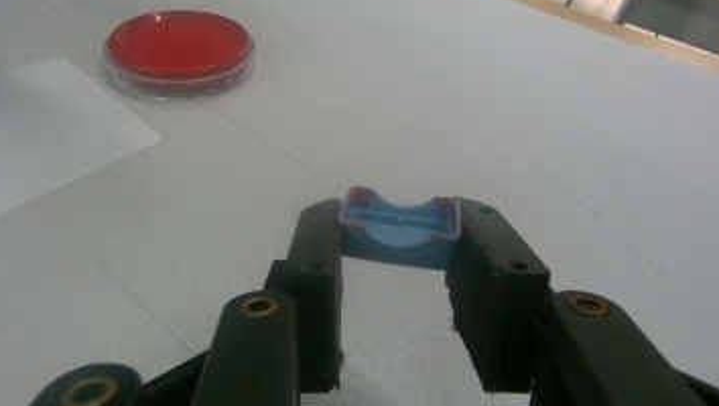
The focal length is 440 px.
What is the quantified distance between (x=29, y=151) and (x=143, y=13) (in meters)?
0.150

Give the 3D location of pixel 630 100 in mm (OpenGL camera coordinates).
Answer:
(177, 67, -289)

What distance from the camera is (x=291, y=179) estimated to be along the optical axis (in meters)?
0.199

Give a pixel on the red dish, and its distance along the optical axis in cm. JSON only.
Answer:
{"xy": [181, 47], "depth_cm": 24.4}

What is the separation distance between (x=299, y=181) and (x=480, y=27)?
8.98 inches

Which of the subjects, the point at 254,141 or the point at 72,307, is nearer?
the point at 72,307

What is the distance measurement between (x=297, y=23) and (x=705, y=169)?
10.49 inches

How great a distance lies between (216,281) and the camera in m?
0.157

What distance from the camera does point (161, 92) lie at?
0.755ft

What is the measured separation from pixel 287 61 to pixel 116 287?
173 millimetres

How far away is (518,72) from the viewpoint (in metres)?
0.299

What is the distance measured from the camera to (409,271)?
16.9 cm

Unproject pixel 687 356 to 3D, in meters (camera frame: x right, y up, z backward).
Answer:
(0.116, -0.054, -0.155)

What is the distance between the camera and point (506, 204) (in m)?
0.203

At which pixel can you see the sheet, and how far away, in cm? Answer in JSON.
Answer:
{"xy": [9, 141], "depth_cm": 19.6}

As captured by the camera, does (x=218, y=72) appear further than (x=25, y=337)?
Yes

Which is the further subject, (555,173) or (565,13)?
(565,13)

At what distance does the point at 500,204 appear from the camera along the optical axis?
202mm

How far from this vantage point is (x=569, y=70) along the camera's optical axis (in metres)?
0.311
